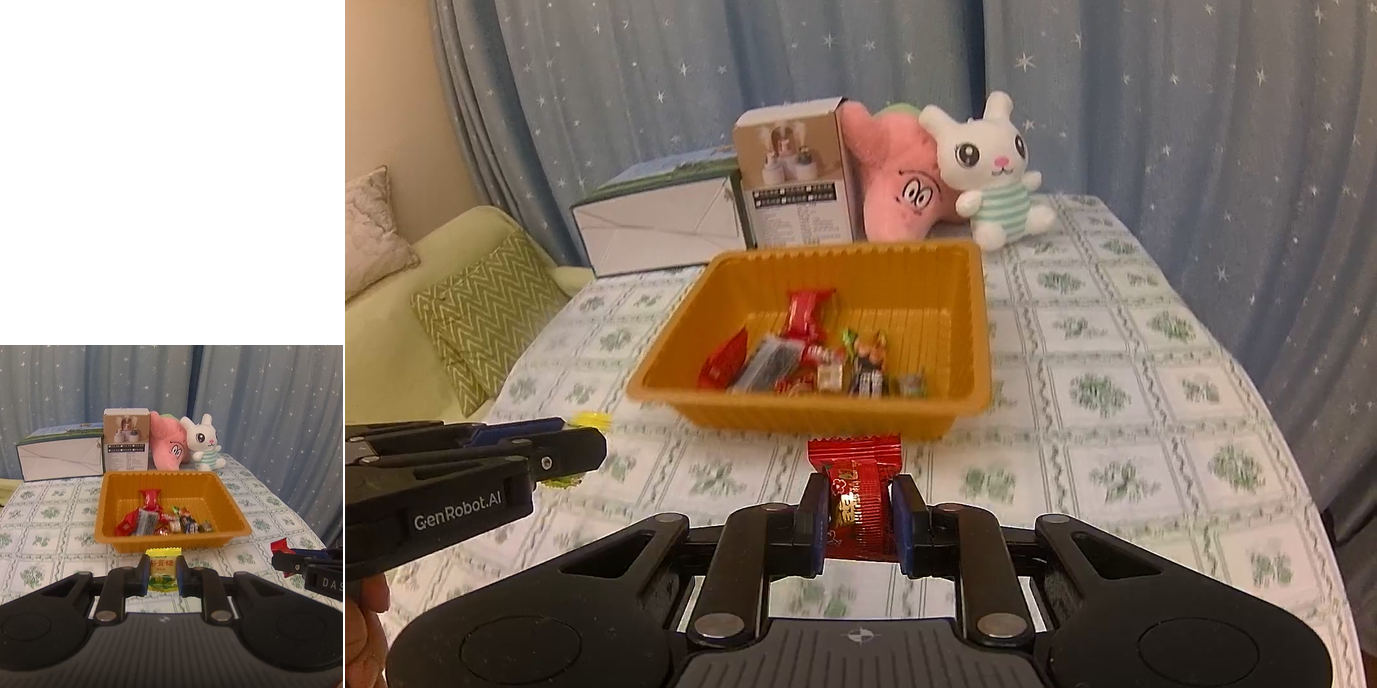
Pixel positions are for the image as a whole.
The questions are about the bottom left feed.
- the tall carton at pixel <126, 443> range from camera: 525 millimeters
- the yellow candy packet at pixel <162, 570> camera distance: 141 millimeters
- the white box at pixel <61, 459> depth (from camera): 479 millimeters
- closest to lens, the pink plush at pixel <170, 445> or the orange tray at pixel <233, 514>: the orange tray
